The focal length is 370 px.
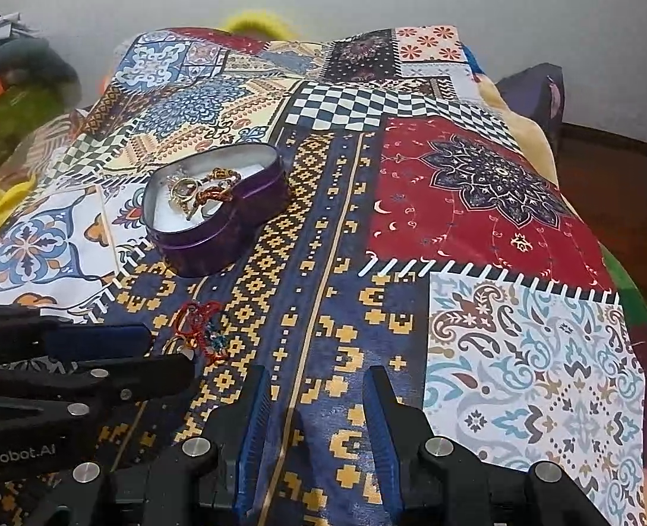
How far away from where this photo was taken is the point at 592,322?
0.151m

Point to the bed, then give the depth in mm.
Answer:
(501, 191), 220 mm

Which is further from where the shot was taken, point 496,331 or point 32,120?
point 32,120

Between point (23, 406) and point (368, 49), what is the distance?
73.1cm

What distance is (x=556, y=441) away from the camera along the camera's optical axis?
0.111 m

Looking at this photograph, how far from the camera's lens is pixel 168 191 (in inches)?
9.07

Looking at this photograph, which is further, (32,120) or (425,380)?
(32,120)

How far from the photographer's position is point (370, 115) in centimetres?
32.8

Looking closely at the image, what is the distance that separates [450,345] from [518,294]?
51mm

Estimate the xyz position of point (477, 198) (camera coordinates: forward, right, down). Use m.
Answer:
(0.214, 0.097, -0.041)

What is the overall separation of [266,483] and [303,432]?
25 millimetres

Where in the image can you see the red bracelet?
[199, 325]

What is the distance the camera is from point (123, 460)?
0.125m

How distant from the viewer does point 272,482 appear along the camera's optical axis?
0.393 ft

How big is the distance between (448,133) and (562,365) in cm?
21.5

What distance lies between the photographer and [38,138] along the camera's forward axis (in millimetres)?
875

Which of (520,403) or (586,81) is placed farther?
(586,81)

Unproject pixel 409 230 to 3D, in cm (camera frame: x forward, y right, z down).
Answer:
(20.0, 4.7, -1.8)

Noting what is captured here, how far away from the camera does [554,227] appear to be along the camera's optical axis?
199 millimetres
